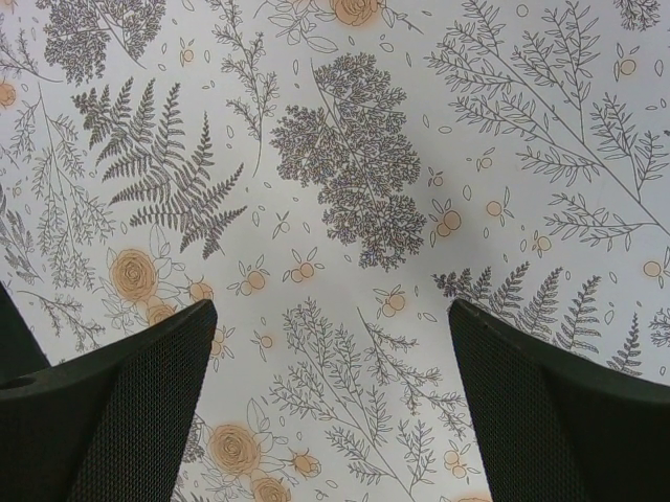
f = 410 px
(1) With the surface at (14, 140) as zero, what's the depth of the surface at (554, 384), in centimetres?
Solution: -23.7
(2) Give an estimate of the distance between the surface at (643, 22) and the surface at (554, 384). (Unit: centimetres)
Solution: 22.5
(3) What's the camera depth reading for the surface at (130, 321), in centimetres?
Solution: 30.7
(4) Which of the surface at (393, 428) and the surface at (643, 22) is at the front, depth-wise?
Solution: surface at (643, 22)
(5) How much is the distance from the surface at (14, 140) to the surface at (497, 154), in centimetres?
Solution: 35.2
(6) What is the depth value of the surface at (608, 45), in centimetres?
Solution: 21.3
